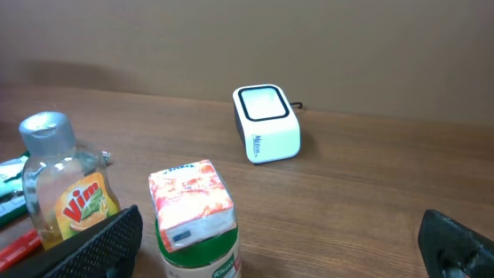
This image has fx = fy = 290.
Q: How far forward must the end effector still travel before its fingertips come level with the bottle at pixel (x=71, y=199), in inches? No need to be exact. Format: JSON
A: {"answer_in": 4}
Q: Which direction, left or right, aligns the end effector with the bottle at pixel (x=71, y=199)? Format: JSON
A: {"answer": "left"}
